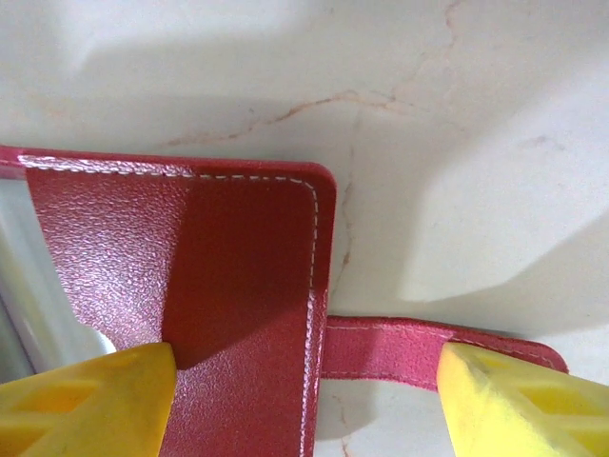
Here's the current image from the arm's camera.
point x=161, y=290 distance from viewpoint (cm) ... 8.4
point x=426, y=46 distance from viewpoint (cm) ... 6.2
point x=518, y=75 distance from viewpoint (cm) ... 6.4
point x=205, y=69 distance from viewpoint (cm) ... 6.4
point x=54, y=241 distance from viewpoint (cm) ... 7.9
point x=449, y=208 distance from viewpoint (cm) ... 7.6
